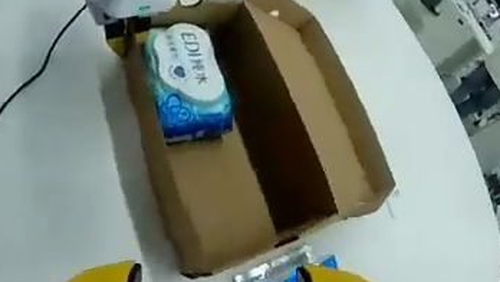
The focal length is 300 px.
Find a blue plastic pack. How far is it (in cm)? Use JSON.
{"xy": [188, 89], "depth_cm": 31.2}
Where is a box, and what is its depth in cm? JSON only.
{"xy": [299, 164], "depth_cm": 32.2}
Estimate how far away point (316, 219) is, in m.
0.297
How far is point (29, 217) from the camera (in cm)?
25.4
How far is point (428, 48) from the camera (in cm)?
243.2
